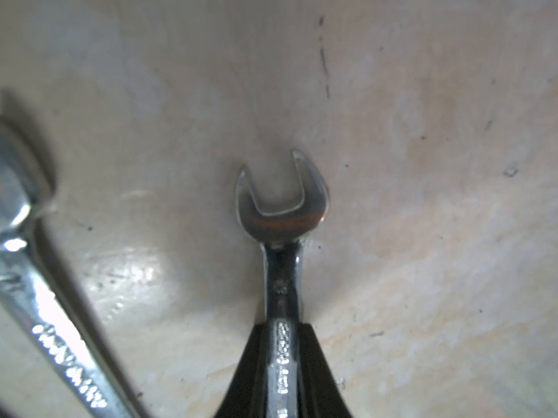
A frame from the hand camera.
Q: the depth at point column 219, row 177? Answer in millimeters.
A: About 63 mm.
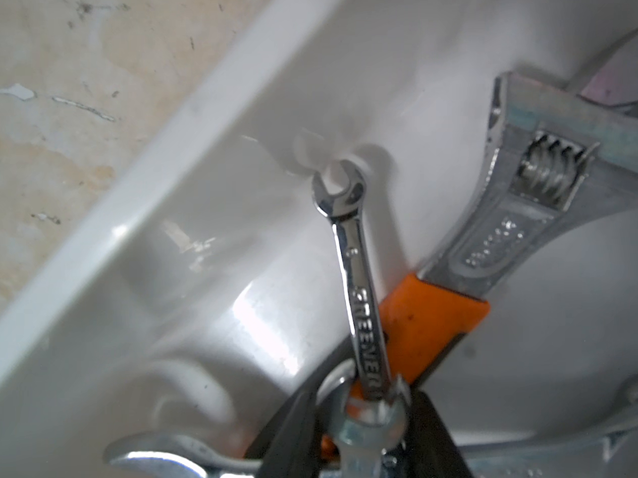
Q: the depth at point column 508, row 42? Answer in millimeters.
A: About 88 mm.
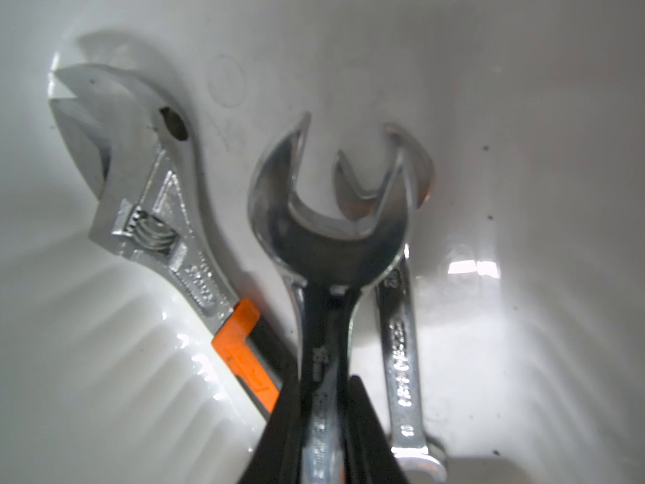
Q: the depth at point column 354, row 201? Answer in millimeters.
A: About 78 mm.
